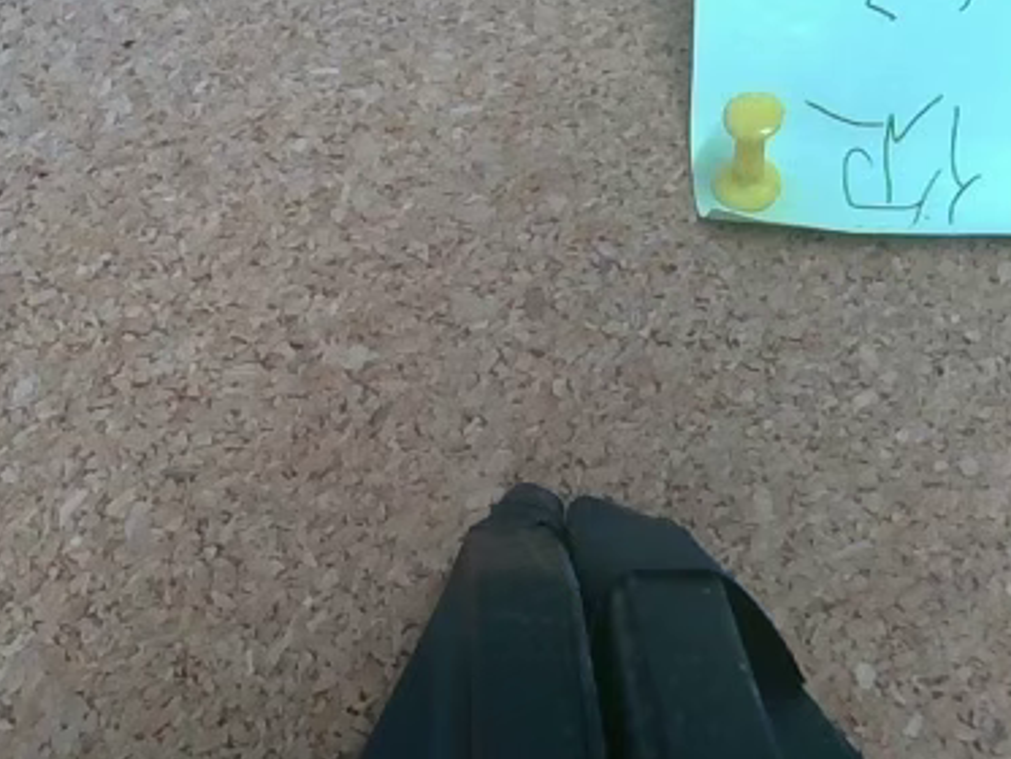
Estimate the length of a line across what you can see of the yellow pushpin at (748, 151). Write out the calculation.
True span ≈ 1.4 cm
Edge pixels: (748, 93), (748, 210)
Span in the image = 210 − 93 = 117 px
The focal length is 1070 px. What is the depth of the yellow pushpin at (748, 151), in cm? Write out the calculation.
Distance = focal length × true span / span in the image = 1070 × 1.4 / 117 = 12.8 cm
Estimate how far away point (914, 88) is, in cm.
13.6
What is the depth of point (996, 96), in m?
0.14
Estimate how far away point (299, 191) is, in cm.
12.8
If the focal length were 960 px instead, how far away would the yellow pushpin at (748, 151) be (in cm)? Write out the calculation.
Distance = focal length × true span / span in the image = 960 × 1.4 / 117 = 11.5 cm
